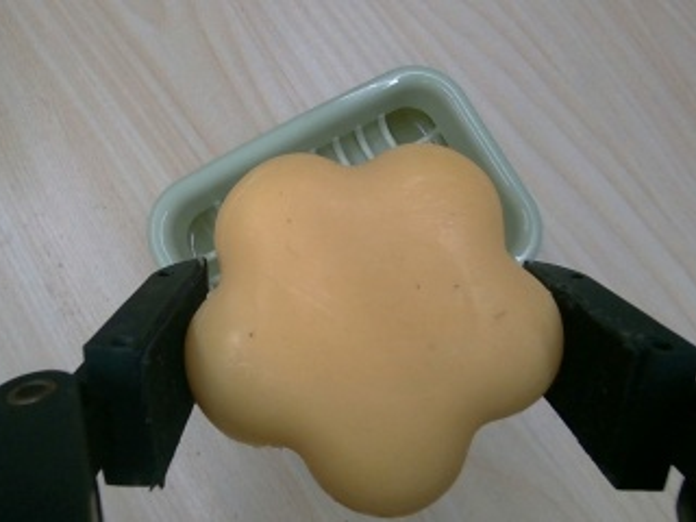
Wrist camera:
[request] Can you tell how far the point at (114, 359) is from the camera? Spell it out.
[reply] six centimetres
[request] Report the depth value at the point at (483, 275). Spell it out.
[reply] eight centimetres
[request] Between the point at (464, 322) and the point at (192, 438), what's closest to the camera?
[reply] the point at (464, 322)
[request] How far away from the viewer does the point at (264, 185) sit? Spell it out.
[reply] eight centimetres
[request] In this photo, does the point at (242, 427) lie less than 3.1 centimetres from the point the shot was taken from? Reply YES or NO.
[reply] NO
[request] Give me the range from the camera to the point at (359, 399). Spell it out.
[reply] seven centimetres
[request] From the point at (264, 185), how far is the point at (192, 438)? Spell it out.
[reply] thirteen centimetres
